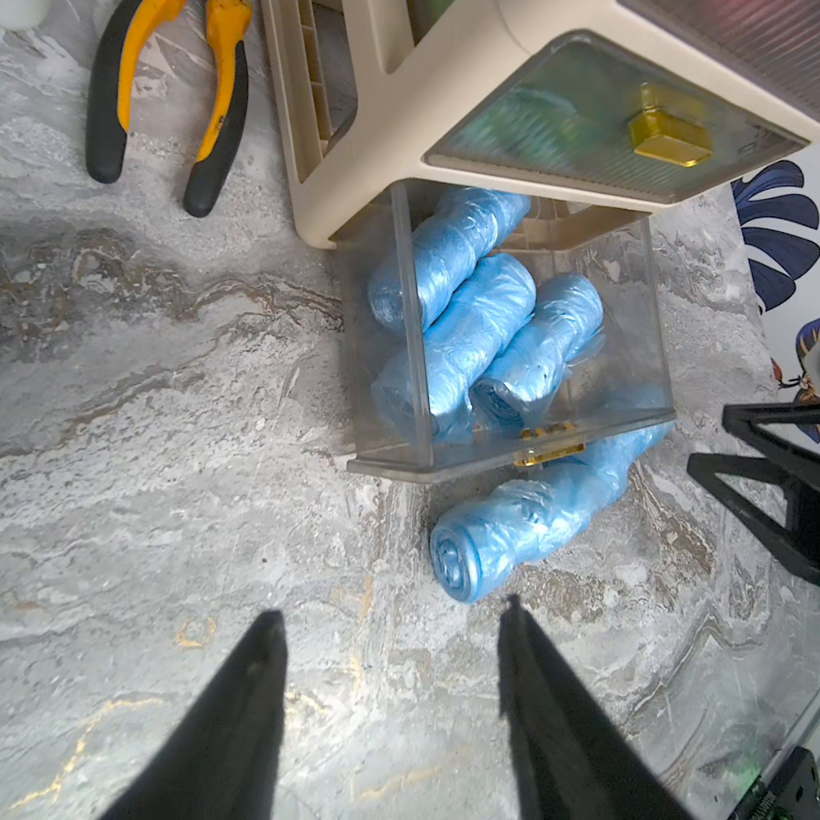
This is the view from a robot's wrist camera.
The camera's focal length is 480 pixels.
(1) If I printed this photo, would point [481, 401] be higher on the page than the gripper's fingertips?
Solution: Yes.
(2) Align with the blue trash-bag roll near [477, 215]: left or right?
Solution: Right.
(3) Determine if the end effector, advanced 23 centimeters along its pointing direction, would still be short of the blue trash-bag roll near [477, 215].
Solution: No.
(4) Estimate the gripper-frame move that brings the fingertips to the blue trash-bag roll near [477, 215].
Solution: Right: 3.9 centimeters, up: 4.3 centimeters and forward: 18.3 centimeters.
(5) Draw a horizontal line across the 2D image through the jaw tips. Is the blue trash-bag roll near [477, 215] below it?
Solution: No.
